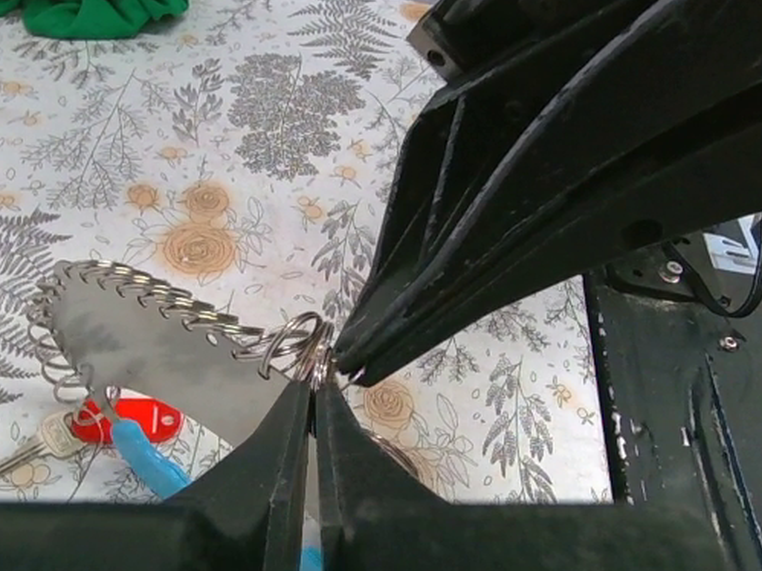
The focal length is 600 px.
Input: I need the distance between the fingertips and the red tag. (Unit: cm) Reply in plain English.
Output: Distance from the claw tips to the red tag is estimated at 14.3 cm.
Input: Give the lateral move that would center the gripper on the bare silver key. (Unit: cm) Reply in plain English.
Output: The horizontal offset in the image from the tool tip to the bare silver key is 11.8 cm to the left.
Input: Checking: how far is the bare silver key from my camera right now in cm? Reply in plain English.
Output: From the viewpoint of this photo, the bare silver key is 26.6 cm away.
